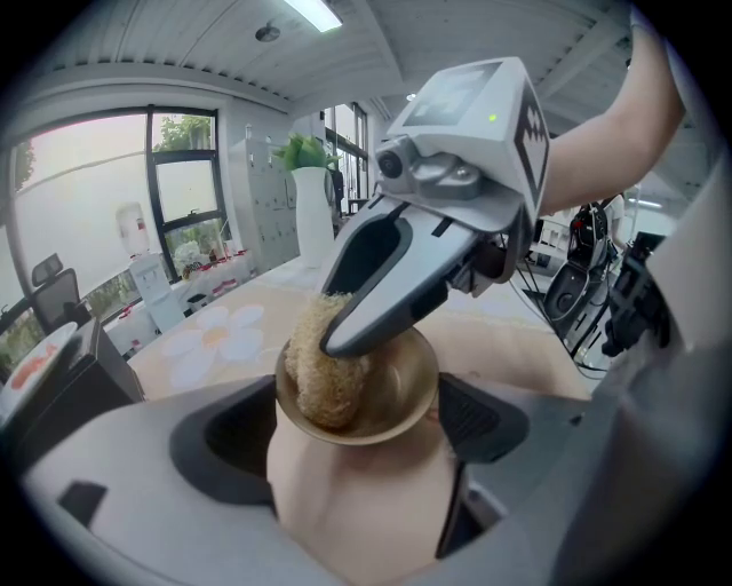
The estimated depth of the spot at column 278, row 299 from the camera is 28.8 cm.
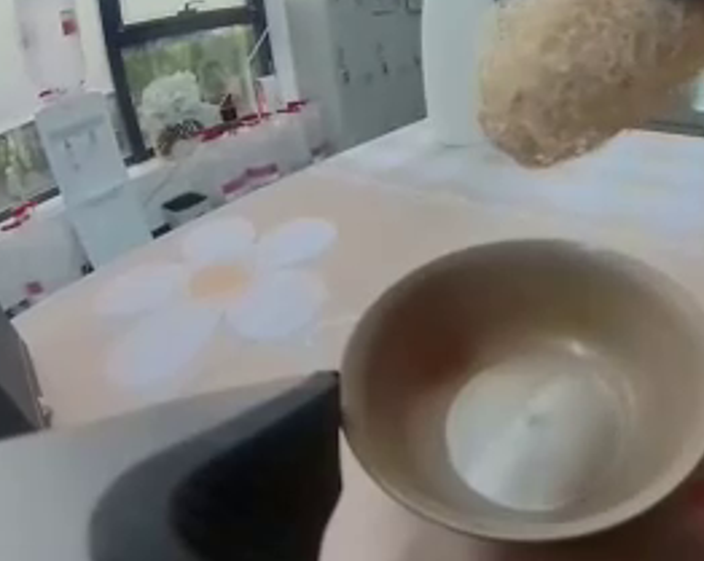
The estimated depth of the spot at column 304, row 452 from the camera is 9.1 cm.
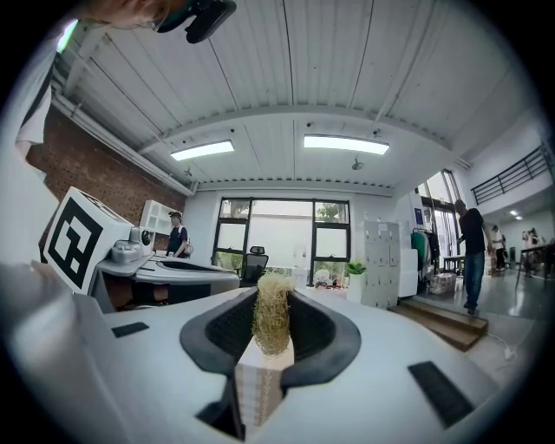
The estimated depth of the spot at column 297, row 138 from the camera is 186.3 cm.
